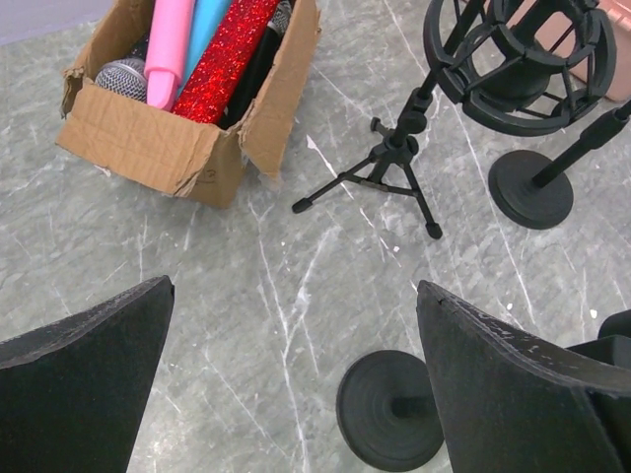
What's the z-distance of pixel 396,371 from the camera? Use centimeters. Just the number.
41.3
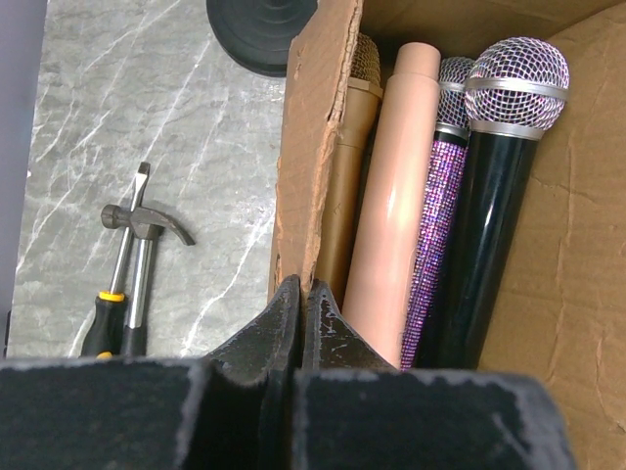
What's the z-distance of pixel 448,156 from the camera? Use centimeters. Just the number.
24.5
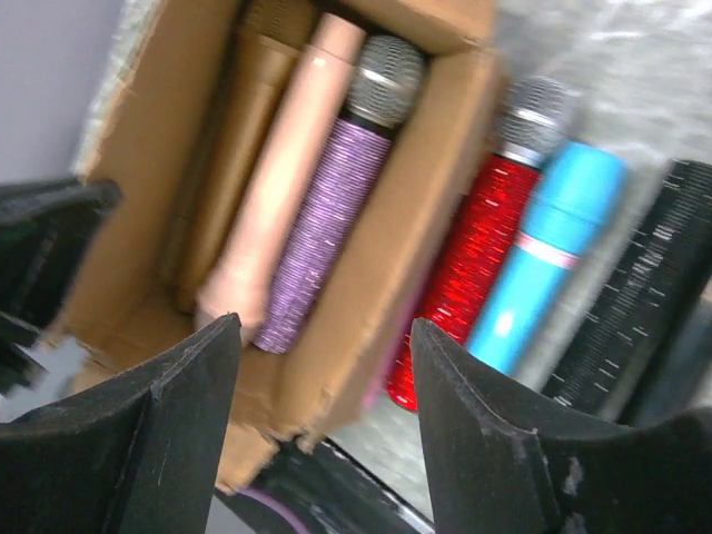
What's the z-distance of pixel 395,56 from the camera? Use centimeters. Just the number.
29.7
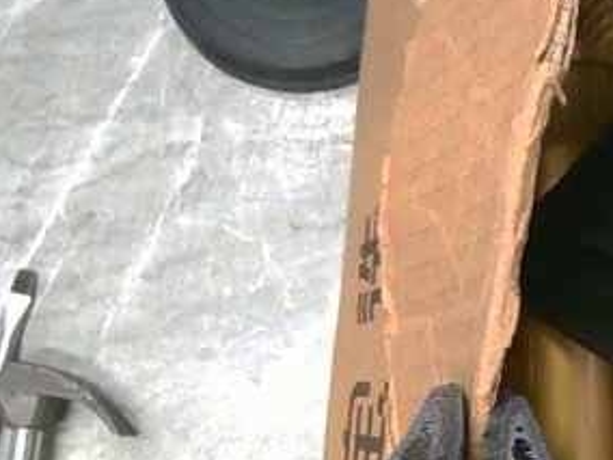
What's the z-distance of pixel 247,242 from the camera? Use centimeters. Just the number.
35.7
